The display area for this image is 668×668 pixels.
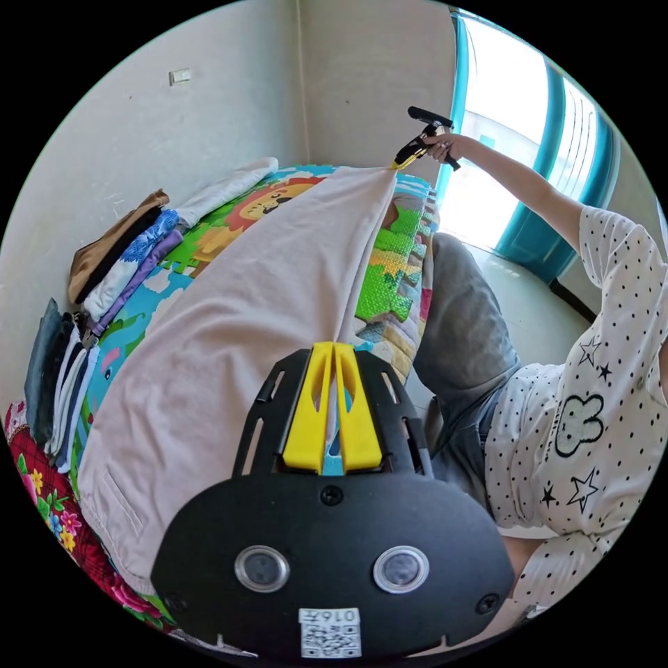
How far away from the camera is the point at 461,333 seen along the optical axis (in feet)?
1.336

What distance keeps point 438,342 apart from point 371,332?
0.867 ft

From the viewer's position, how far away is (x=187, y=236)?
468mm

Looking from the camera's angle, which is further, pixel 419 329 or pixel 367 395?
pixel 419 329

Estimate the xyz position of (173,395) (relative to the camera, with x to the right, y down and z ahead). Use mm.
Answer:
(-229, 78, 215)

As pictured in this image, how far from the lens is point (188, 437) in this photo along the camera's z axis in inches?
7.49

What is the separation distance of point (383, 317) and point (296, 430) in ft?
0.780

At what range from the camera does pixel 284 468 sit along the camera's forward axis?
0.199ft

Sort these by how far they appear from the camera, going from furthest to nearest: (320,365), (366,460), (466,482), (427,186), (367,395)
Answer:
1. (427,186)
2. (466,482)
3. (320,365)
4. (367,395)
5. (366,460)

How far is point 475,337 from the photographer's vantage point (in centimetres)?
39.1

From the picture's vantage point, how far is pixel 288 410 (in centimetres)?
7.8

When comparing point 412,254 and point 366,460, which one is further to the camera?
point 412,254

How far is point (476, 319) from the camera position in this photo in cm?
38.5

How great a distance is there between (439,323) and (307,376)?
0.437 m

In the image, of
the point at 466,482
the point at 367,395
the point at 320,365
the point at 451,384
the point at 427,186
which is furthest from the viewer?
the point at 427,186

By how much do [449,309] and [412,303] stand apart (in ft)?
0.628

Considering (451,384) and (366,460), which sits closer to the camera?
(366,460)

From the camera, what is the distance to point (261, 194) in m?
0.550

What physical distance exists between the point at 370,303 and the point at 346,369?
20.0cm

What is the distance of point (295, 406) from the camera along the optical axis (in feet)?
0.264

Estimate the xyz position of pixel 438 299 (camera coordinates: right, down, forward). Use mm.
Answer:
(245, -96, 422)

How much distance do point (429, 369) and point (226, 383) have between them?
47.3 cm

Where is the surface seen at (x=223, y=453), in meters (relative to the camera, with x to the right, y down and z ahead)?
(-0.132, 0.133, 0.187)
